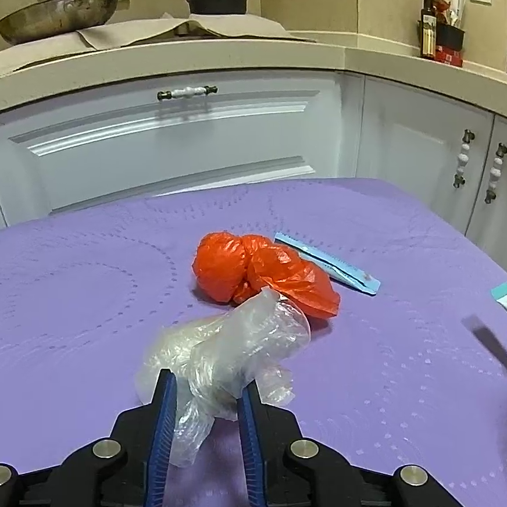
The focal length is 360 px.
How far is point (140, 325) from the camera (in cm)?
23.0
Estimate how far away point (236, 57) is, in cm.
58.8
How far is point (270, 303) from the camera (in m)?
0.13
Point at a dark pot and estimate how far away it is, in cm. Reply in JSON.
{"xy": [221, 0], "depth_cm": 71.0}
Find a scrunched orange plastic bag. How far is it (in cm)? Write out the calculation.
Pixel: (234, 267)
Opposite edges: (193, 261), (330, 283)
Size in the image = √((330 − 193)² + (283 − 261)²) = 139 px
True size ≈ 8.7 cm
Distance from the camera = focal length × true size / size in the image = 360 × 8.7 / 139 = 22.5 cm
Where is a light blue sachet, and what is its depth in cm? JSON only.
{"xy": [343, 272], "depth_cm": 24.5}
